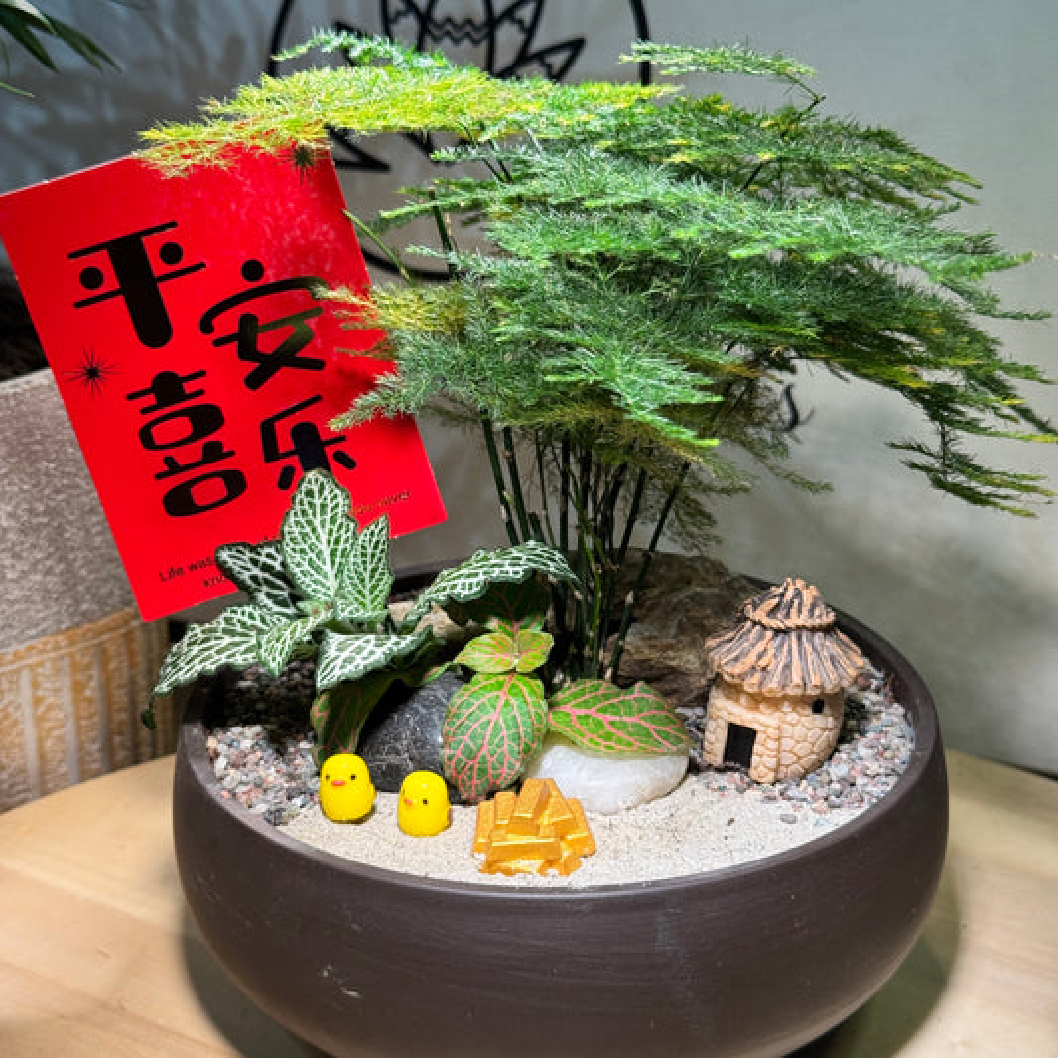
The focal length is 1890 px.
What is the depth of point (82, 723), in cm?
70.9
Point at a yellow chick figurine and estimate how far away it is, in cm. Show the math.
Pixel: (346, 789)
Edge pixels: (342, 753), (348, 822)
Size in the image = √((348 - 342)² + (822 - 753)²) = 69 px
Physical size ≈ 2.0 cm
Distance from the camera = focal length · physical size / size in the image = 1890 · 2.0 / 69 = 54.8 cm
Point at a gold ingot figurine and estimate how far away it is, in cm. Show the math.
Pixel: (532, 830)
Edge pixels: (475, 834), (590, 828)
Size in the image = √((590 - 475)² + (834 - 828)²) = 115 px
Physical size ≈ 3.2 cm
Distance from the camera = focal length · physical size / size in the image = 1890 · 3.2 / 115 = 52.6 cm
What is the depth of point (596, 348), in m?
0.499
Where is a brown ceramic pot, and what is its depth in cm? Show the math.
Pixel: (568, 939)
Edge pixels: (211, 945), (925, 910)
Size in the image = √((925 - 211)² + (945 - 910)²) = 715 px
Physical size ≈ 18.7 cm
Distance from the camera = focal length · physical size / size in the image = 1890 · 18.7 / 715 = 49.4 cm
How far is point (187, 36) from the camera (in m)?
0.793
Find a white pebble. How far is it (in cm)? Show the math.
Pixel: (608, 775)
Edge pixels: (529, 767), (679, 781)
Size in the image = √((679 - 529)² + (781 - 767)²) = 151 px
Physical size ≈ 4.5 cm
Distance from the camera = focal length · physical size / size in the image = 1890 · 4.5 / 151 = 56.3 cm
